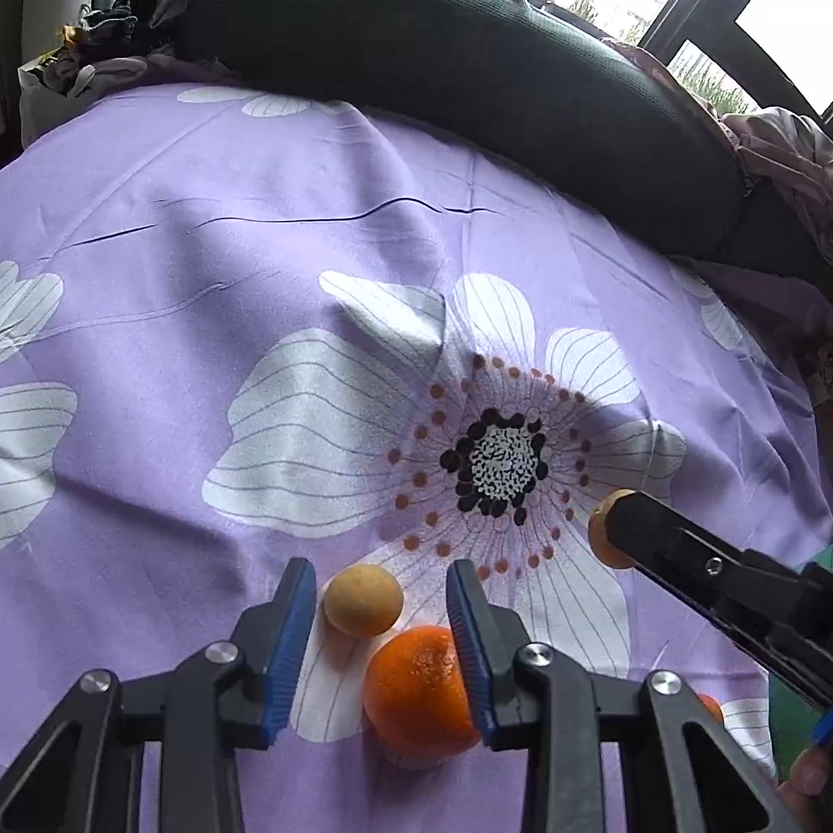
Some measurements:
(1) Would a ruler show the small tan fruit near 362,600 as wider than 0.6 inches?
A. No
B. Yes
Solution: B
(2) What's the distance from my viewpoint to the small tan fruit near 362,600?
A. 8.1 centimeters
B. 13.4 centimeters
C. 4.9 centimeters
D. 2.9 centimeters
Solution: B
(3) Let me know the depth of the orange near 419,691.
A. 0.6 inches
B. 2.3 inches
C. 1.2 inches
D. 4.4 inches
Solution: D
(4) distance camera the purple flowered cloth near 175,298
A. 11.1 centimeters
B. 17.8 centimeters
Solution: B
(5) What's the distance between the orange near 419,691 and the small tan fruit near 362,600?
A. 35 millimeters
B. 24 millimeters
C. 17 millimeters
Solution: A
